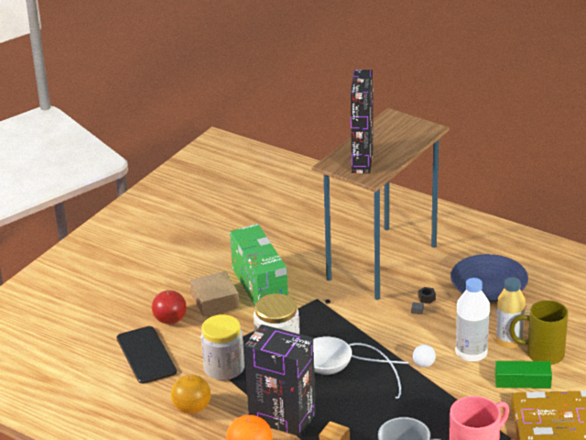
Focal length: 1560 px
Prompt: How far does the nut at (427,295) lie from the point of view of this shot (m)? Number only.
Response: 3.14

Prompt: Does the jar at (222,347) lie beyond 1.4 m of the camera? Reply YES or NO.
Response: YES.

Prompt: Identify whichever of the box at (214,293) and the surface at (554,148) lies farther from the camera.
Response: surface at (554,148)

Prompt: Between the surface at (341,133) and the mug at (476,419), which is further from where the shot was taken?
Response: surface at (341,133)

